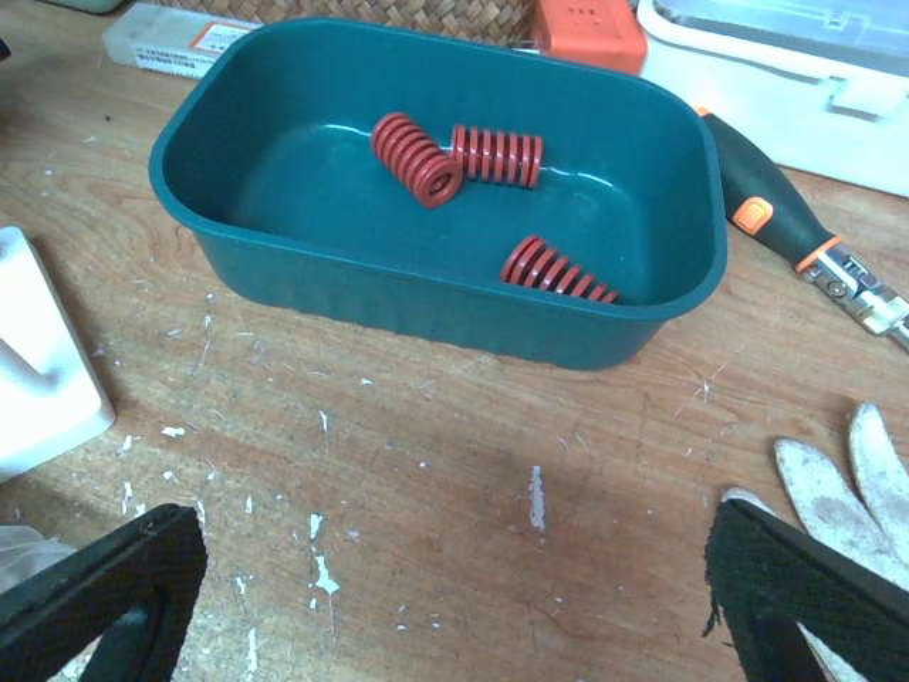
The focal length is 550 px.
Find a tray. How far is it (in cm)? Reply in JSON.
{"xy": [263, 164], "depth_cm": 31.1}
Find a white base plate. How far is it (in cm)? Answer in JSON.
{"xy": [43, 425], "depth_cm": 21.2}
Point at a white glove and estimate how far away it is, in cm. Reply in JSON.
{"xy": [869, 533], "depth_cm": 22.4}
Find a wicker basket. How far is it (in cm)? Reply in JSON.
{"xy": [497, 22], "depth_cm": 34.1}
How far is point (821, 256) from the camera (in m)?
0.295
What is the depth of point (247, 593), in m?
0.200
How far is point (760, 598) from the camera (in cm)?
8.1
